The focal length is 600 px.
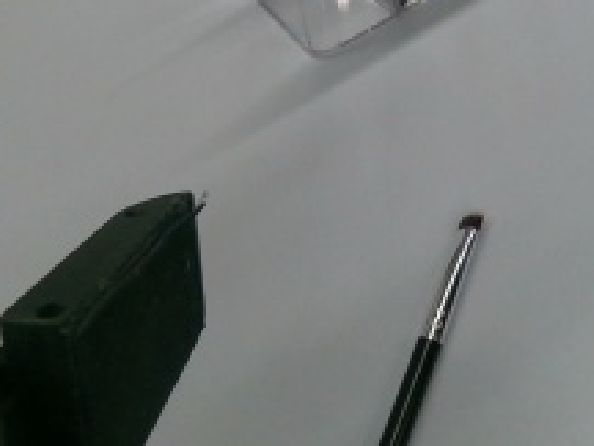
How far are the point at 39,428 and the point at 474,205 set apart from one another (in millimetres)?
161

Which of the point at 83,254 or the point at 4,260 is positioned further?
the point at 4,260

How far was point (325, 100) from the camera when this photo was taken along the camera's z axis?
9.46 inches

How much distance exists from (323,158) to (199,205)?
4.8 cm

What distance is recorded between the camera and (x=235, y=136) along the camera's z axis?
24.0cm

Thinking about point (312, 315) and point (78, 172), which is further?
point (78, 172)

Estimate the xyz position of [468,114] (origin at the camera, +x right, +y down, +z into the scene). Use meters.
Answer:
(0.067, -0.042, 0.223)

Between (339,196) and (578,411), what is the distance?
10.4 centimetres

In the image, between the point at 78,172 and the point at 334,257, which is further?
the point at 78,172

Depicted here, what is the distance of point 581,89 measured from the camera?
0.717ft

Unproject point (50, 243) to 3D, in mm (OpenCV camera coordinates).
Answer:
(-88, 7, 230)

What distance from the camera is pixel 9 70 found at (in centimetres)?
28.7

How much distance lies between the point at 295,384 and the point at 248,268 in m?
0.044

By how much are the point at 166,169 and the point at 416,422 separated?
5.22 inches

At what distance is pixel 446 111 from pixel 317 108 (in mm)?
52

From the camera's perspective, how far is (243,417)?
0.182 metres

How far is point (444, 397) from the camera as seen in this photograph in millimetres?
171

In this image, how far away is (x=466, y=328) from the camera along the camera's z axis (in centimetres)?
18.0

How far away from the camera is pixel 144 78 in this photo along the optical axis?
0.268 meters

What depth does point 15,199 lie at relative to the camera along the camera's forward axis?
244mm

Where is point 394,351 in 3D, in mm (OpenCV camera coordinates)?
(30, 39, 182)

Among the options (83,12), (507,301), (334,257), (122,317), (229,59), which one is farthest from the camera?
(83,12)

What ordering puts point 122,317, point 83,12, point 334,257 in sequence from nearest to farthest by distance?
point 122,317 < point 334,257 < point 83,12
